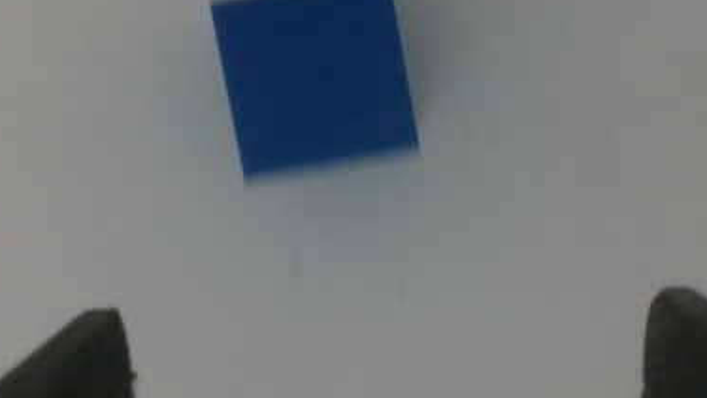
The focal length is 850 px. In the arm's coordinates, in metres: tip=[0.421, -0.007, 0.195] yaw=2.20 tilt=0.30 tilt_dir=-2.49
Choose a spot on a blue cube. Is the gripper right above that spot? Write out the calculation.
Blue cube: at (308, 34)
Where the gripper would land: (383, 210)
Gap right in the image ≈ -0.020 m
Gap up in the image ≈ 0.056 m
Image right, in the arm's axes = (cos(yaw), sin(yaw)) = (cos(2.20), sin(2.20)) = (-0.589, 0.808)
Image up, in the arm's axes = (-sin(yaw), cos(yaw)) = (-0.808, -0.589)
Move = gap right · image right + gap up · image up = -0.020 · (-0.589, 0.808) + 0.056 · (-0.808, -0.589) = (-0.033, -0.049) m
New position = tip + move = (0.421, -0.007) + (-0.033, -0.049) = (0.388, -0.056) m
Distance to move = √((-0.033)² + (-0.049)²) = 0.059 m
Lined up (within 0.02 m)? 0.059 ≥ 0.02, so no
